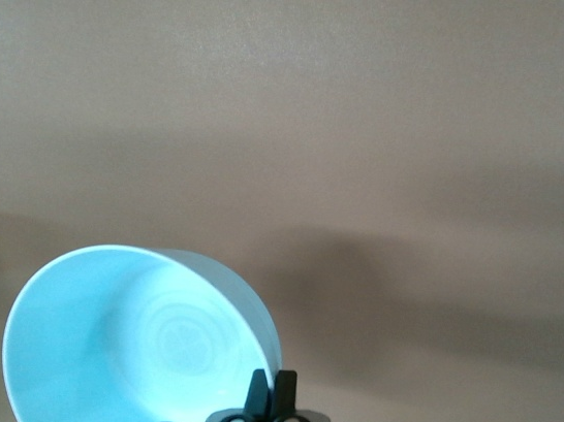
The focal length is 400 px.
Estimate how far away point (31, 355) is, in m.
0.17
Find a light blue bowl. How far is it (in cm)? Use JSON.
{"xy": [127, 339], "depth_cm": 19.4}
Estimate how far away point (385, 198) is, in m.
0.25
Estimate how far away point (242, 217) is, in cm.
28.2
